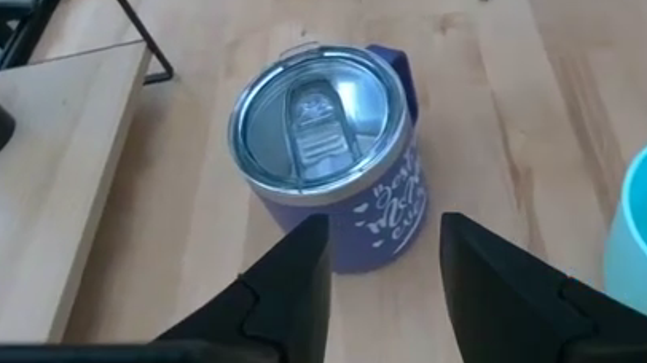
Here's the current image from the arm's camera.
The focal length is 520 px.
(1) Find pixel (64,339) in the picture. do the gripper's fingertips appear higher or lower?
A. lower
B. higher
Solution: B.
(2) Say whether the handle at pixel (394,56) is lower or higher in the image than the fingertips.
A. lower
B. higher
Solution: B.
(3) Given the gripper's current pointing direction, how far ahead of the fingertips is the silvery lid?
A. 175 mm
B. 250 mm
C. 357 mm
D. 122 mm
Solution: A.
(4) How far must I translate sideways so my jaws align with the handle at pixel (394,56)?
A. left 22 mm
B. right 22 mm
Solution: B.
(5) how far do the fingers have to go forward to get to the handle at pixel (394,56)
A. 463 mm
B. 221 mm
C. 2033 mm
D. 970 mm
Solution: B.
